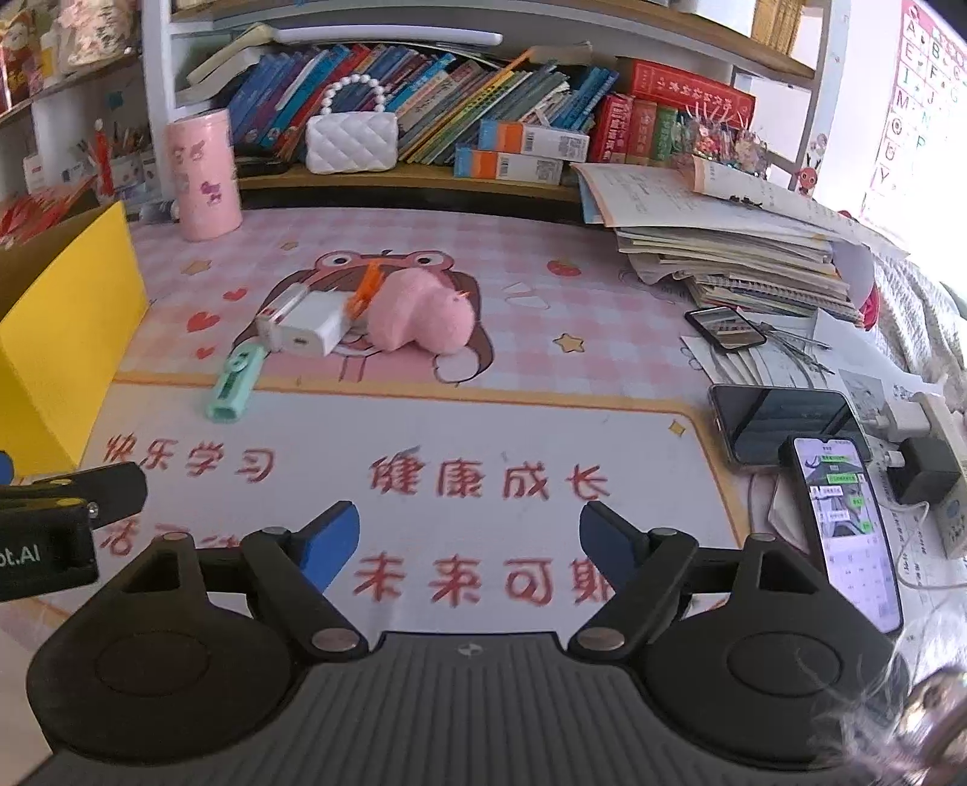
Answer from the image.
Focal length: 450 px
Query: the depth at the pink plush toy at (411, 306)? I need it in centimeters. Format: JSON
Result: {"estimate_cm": 31.8}
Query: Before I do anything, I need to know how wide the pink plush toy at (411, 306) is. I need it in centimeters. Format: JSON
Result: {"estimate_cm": 7.8}
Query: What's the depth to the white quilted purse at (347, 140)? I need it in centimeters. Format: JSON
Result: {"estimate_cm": 52.7}
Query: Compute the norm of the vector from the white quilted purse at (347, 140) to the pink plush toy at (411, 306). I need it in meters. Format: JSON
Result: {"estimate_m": 0.375}
